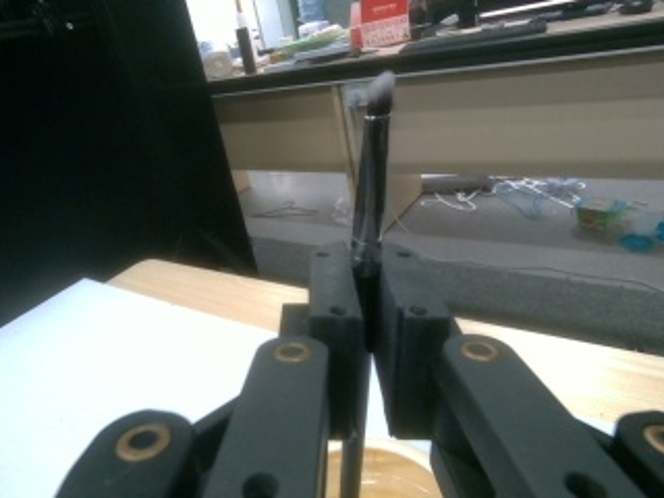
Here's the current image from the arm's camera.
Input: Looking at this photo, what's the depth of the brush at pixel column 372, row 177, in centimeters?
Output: about 10 cm
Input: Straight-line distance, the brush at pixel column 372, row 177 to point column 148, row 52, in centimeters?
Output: about 140 cm
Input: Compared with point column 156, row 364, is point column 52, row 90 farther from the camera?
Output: yep
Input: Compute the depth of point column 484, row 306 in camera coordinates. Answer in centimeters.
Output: about 155 cm
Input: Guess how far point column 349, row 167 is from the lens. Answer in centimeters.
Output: about 172 cm
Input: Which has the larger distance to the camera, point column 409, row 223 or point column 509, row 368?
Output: point column 409, row 223
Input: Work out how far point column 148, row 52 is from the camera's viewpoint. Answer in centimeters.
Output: about 127 cm
